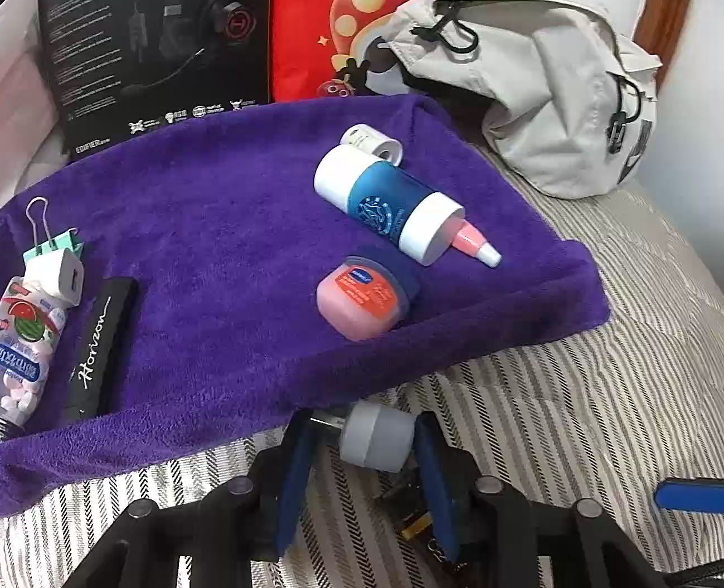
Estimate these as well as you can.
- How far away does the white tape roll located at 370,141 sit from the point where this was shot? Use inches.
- I'd estimate 8 inches.
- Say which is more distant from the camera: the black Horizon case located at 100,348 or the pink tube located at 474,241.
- It would be the pink tube.
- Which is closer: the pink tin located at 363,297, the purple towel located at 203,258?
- Going with the pink tin.
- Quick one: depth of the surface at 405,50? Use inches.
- It's roughly 8 inches from the lens.
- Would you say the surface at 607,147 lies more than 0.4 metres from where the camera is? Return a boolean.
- false
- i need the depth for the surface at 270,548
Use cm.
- I'd say 6 centimetres.
